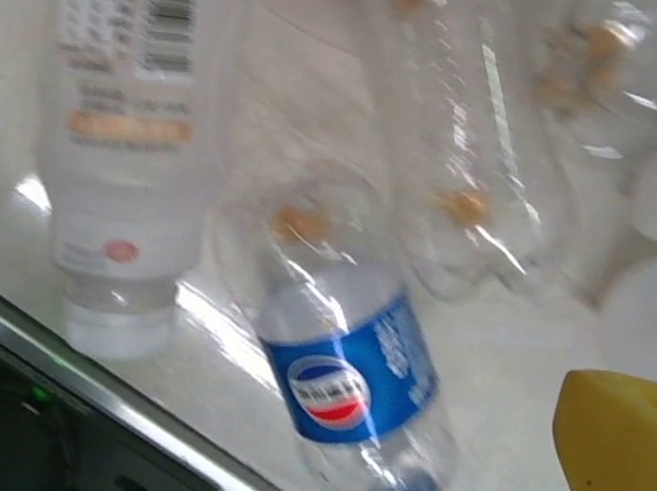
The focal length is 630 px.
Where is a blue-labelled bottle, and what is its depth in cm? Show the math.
Pixel: (333, 318)
Opposite edges: (281, 391), (424, 343)
Apparent size = sqrt((424 - 281)^2 + (391 - 343)^2) = 151 px
True size: about 5.2 cm
Distance = focal length * true size / apparent size = 630 * 5.2 / 151 = 21.7 cm
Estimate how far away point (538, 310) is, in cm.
26.3
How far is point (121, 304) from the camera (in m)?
0.205
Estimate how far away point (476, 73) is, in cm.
20.5
